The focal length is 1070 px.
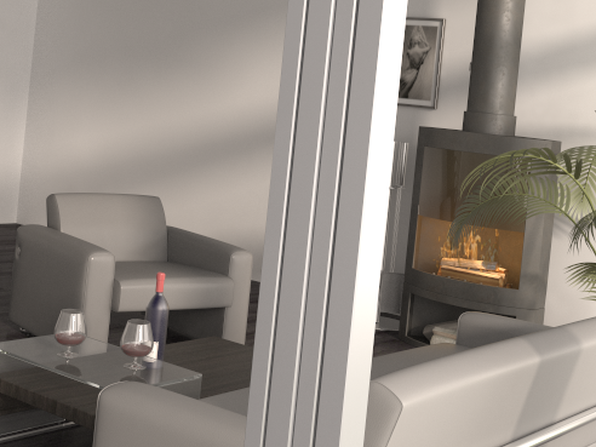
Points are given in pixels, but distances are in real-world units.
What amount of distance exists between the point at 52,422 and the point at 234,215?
381 cm

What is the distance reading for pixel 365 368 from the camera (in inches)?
55.5

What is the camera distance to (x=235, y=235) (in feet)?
25.8

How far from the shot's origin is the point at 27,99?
9230 mm

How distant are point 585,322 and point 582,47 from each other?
3.16 m

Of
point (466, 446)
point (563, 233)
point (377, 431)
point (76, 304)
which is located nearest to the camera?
point (377, 431)

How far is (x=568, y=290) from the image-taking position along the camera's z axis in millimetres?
6358

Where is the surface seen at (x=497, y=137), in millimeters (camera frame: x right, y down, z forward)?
(1073, -464, 5797)

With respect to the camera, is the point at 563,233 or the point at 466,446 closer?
the point at 466,446

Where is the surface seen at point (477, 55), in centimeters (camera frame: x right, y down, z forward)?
(100, -93, 592)

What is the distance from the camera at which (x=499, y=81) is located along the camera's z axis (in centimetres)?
587

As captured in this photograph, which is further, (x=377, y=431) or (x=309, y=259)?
(x=377, y=431)

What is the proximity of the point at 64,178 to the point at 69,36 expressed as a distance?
1.19 meters

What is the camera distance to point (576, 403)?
137 inches

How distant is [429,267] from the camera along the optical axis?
6414 millimetres

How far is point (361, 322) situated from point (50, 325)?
4.04 meters

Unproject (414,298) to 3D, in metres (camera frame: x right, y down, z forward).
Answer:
(0.69, 0.44, 6.44)

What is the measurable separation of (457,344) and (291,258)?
10.1ft

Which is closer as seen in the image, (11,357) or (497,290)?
(11,357)

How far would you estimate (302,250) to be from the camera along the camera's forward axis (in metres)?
1.41

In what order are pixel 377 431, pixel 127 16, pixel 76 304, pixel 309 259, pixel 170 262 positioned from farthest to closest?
pixel 127 16 → pixel 170 262 → pixel 76 304 → pixel 377 431 → pixel 309 259

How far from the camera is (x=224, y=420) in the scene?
265cm

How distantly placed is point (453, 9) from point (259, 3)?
159 centimetres
